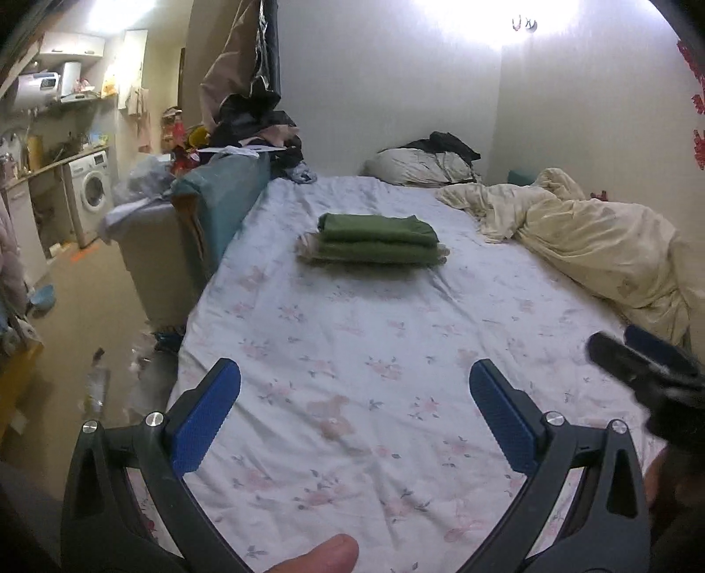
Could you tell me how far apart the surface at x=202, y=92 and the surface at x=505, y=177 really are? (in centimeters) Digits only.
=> 182.3
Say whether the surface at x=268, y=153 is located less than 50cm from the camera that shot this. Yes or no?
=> No
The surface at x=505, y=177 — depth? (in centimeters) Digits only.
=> 150.6
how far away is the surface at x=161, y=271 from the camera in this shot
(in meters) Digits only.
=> 0.695
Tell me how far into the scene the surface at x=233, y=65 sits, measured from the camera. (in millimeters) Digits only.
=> 880
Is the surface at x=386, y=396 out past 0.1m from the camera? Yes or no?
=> Yes
